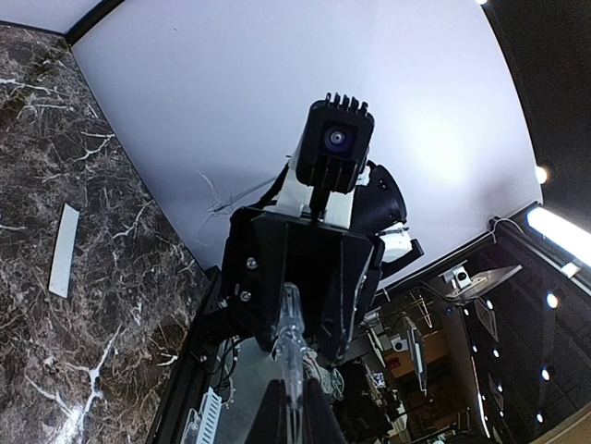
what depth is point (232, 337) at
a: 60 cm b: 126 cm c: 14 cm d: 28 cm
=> a
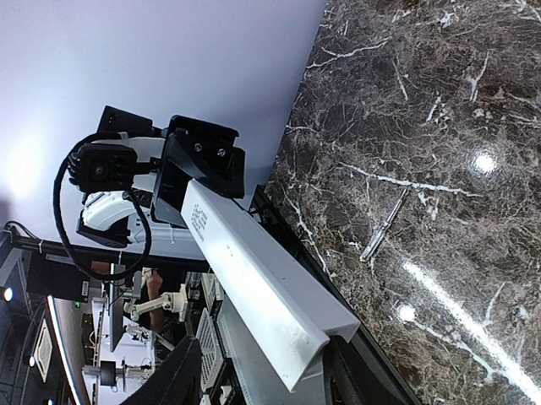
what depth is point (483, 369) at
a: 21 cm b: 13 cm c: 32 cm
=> a
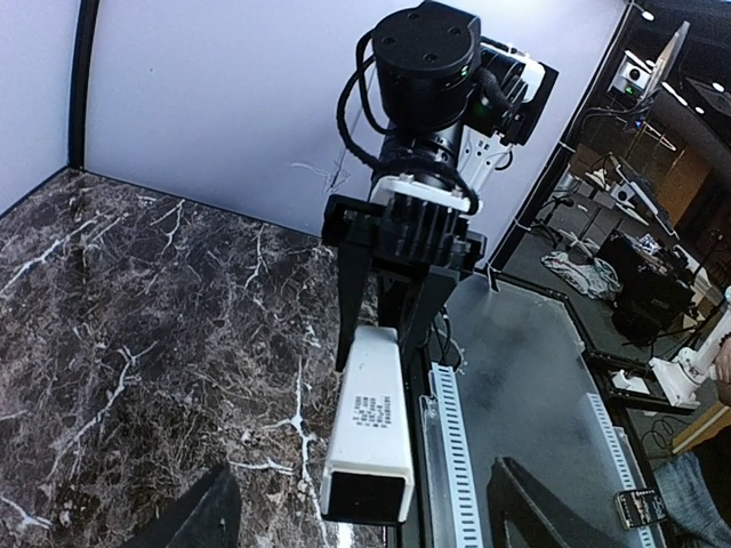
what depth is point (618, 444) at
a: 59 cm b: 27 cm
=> a
